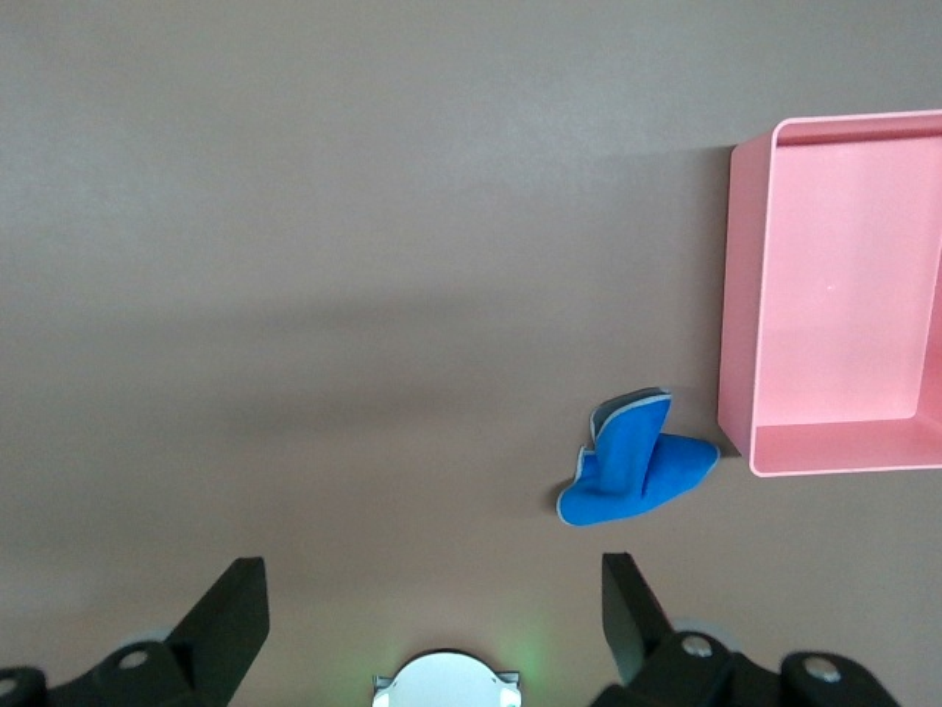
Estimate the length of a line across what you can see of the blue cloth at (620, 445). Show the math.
Real size: about 12.3 cm
Edge pixels: (600, 406), (652, 508)
Size in the image = sqrt((652 - 600)^2 + (508 - 406)^2) = 114 px
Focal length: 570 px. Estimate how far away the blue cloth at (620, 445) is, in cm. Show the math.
Distance = focal length * real size / size in the image = 570 * 12.3 / 114 = 61.5 cm
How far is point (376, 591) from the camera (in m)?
0.696
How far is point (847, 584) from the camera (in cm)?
68.8
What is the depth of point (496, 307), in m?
0.608
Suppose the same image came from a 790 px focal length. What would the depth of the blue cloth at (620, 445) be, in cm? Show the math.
Distance = focal length * real size / size in the image = 790 * 12.3 / 114 = 85.2 cm
